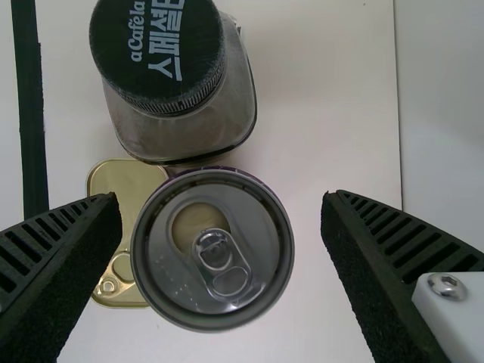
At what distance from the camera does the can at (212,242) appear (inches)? approx. 3.9 inches
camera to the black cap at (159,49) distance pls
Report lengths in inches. approx. 3.3 inches
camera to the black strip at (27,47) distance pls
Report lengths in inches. approx. 9.4 inches
